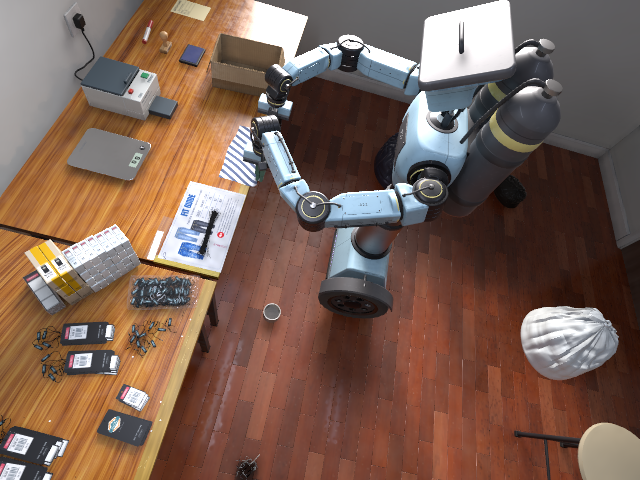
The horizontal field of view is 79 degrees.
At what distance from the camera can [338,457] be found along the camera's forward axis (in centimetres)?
170.7

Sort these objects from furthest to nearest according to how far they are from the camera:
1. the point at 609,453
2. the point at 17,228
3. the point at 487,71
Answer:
the point at 609,453 > the point at 17,228 > the point at 487,71

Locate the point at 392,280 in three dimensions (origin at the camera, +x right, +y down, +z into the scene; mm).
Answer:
(400, 223, 2160)

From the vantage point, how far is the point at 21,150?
51.14 inches

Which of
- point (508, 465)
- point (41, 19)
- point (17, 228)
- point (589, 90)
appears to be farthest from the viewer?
point (589, 90)

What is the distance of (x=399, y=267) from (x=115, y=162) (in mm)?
1504

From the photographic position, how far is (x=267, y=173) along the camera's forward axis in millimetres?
2336

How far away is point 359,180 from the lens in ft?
8.013

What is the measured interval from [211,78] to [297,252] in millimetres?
960

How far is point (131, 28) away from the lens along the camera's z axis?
64.08 inches

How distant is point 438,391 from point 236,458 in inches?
38.93

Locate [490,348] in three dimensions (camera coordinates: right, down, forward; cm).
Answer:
(90.6, 57.7, 208.1)

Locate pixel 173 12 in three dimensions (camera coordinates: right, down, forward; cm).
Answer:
(-64.4, -100.1, 172.2)

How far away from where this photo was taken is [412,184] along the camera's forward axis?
117.9cm

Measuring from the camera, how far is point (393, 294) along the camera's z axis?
2.122 m

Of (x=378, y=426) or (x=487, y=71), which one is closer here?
(x=487, y=71)

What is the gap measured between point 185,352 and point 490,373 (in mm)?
1604

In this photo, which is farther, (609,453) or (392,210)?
(609,453)

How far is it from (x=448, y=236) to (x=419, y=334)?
66.3 centimetres

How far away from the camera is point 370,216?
105.7 centimetres

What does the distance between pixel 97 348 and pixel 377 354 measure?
4.245 ft

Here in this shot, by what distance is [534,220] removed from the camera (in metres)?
2.560

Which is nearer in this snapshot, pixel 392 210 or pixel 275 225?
pixel 392 210
